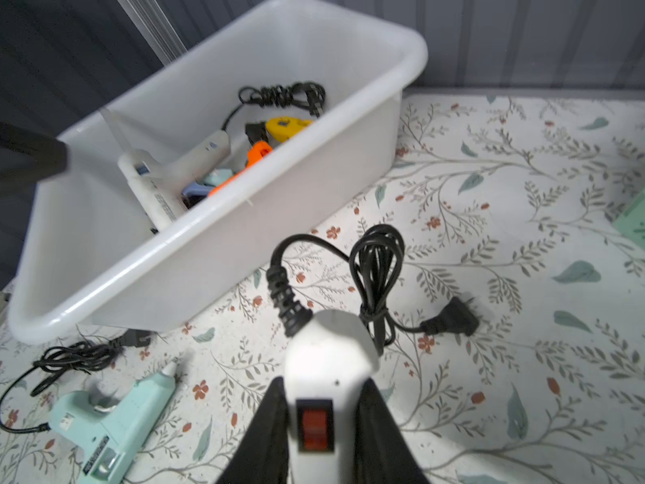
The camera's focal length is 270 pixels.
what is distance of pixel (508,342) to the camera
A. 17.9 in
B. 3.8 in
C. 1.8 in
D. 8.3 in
D.
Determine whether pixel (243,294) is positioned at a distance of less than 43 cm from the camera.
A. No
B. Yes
B.
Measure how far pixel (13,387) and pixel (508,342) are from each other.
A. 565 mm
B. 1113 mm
A.
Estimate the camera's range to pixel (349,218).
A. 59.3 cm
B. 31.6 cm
B.
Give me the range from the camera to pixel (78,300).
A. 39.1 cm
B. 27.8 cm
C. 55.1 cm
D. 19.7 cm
D.
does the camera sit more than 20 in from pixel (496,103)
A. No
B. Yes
A.
